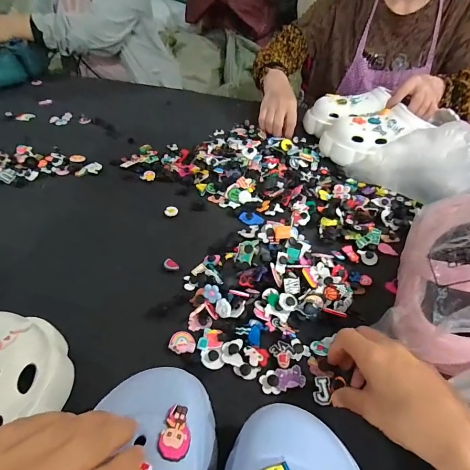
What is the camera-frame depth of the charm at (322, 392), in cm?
32.3
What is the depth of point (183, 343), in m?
0.35
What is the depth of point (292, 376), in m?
0.33
